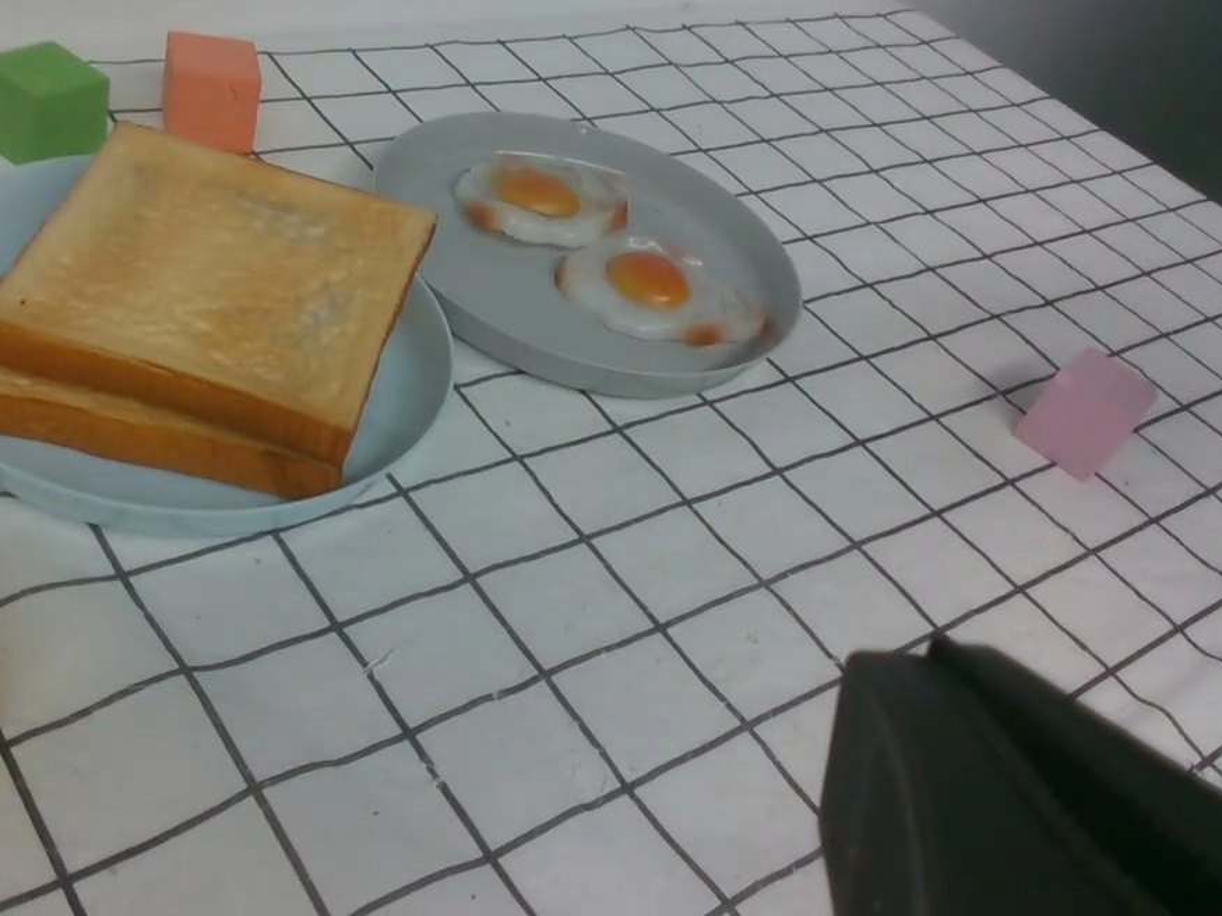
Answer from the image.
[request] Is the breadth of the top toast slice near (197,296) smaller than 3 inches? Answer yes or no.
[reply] No.
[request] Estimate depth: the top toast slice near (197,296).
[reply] About 15.6 inches.
